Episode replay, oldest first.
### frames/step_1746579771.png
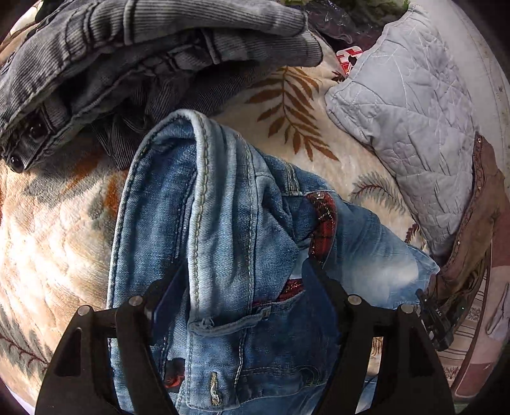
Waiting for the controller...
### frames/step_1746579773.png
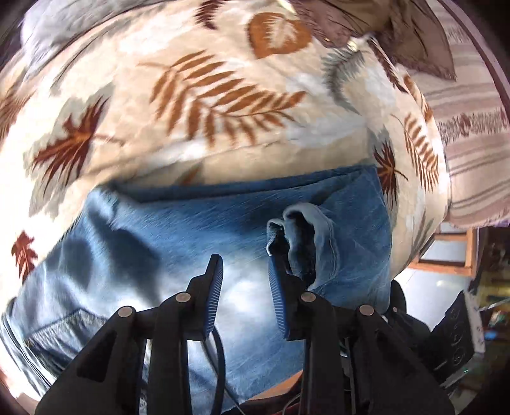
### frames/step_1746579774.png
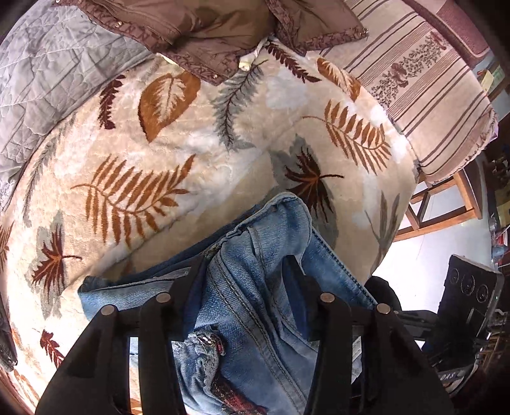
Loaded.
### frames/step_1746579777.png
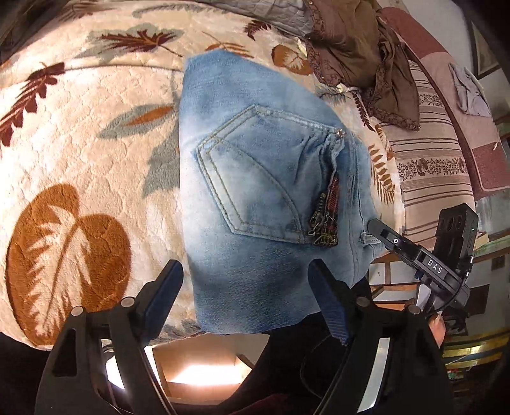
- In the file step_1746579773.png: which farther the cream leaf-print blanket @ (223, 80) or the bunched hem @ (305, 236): the cream leaf-print blanket
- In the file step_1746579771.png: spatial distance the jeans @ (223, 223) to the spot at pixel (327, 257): 85 mm
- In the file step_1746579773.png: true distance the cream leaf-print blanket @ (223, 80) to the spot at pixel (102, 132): 139 mm
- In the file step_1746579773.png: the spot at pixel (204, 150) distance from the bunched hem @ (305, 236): 107 mm
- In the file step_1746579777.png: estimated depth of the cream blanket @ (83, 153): 112 mm
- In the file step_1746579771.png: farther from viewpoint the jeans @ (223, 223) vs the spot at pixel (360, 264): the spot at pixel (360, 264)
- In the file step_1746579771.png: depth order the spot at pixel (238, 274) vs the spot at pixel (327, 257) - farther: the spot at pixel (327, 257)
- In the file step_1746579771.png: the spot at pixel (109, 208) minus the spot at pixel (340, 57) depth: -172 mm
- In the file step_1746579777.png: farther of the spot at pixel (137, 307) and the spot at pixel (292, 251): the spot at pixel (292, 251)
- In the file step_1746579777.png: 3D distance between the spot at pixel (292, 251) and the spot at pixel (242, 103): 117 mm
